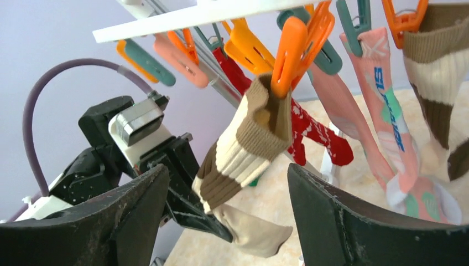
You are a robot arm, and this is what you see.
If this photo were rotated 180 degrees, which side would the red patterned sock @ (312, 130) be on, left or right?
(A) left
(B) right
(A)
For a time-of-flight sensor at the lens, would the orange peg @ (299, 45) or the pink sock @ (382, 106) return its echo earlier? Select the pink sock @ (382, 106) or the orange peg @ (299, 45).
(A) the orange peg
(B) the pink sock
(A)
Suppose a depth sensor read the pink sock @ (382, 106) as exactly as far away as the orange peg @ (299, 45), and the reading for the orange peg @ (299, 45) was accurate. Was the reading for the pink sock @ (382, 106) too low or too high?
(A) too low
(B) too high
(A)
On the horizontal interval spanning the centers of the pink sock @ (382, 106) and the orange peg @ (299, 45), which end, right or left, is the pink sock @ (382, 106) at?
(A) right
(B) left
(A)
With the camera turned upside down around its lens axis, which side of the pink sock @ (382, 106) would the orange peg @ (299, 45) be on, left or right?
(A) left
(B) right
(B)
